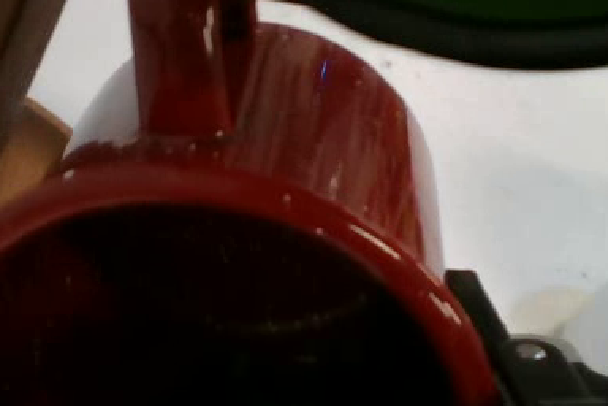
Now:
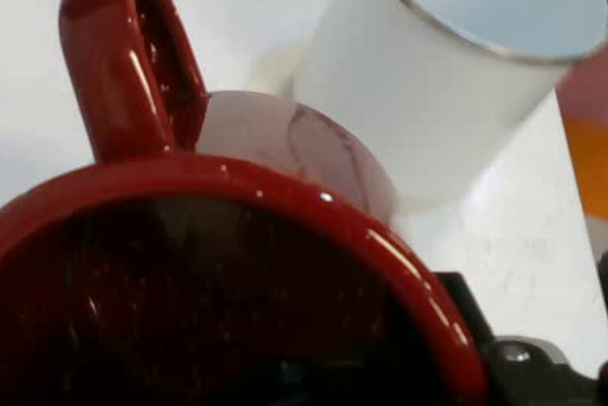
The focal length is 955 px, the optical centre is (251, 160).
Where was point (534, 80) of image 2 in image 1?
out of view
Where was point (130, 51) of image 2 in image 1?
moved
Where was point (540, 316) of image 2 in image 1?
out of view
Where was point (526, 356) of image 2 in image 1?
on the gripper
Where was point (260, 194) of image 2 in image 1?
moved
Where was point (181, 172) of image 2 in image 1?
moved
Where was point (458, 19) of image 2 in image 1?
out of view
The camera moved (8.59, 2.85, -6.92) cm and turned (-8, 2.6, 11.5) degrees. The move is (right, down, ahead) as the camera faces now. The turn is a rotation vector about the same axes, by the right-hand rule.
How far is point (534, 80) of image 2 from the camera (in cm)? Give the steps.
Match in image 1: out of view, so can't triangulate
Depth by eye: about 35.7 cm
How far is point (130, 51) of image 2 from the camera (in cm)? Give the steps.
Match in image 1: it moved, so can't triangulate
Depth by eye: about 14.3 cm
